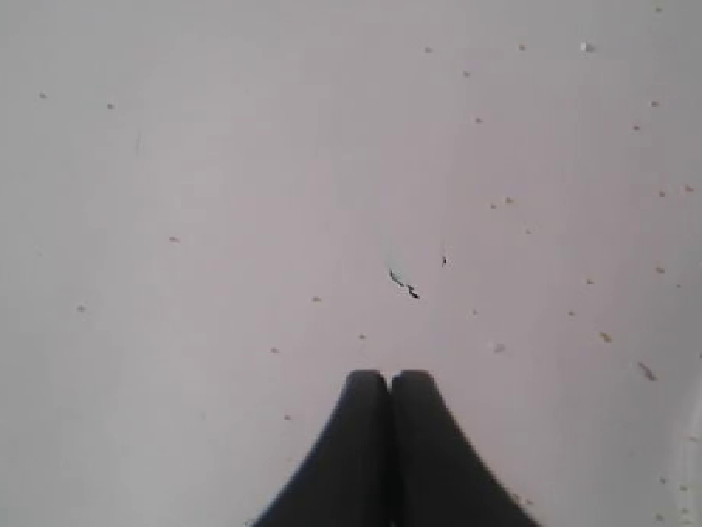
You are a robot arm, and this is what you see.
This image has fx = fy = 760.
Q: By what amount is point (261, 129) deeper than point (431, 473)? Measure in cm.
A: 18.9
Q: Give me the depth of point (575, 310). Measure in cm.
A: 26.6
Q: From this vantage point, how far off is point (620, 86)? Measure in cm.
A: 26.2
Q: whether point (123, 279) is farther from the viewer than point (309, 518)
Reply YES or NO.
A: YES
